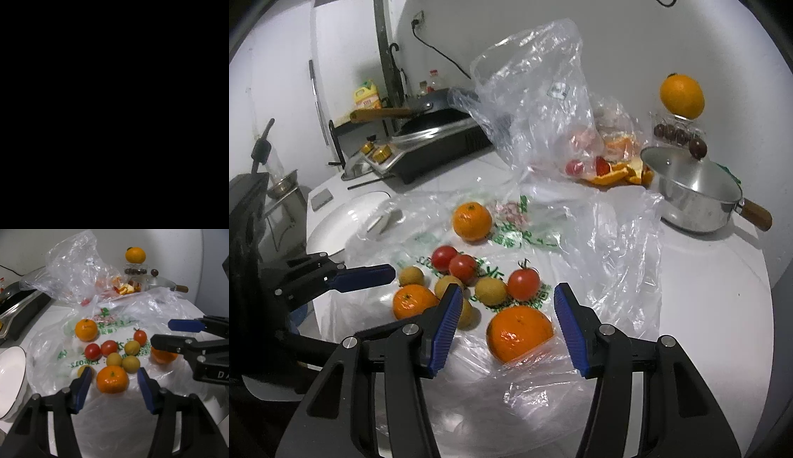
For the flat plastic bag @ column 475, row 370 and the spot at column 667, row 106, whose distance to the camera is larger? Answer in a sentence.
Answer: Between the spot at column 667, row 106 and the flat plastic bag @ column 475, row 370, the one that lies farther from the camera is the spot at column 667, row 106.
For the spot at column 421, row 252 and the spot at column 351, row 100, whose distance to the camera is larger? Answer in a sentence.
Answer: Between the spot at column 351, row 100 and the spot at column 421, row 252, the one that lies farther from the camera is the spot at column 351, row 100.
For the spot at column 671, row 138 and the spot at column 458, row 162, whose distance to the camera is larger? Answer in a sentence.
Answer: Between the spot at column 458, row 162 and the spot at column 671, row 138, the one that lies farther from the camera is the spot at column 458, row 162.
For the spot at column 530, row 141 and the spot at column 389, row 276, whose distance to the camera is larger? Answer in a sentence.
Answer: Between the spot at column 389, row 276 and the spot at column 530, row 141, the one that lies farther from the camera is the spot at column 530, row 141.
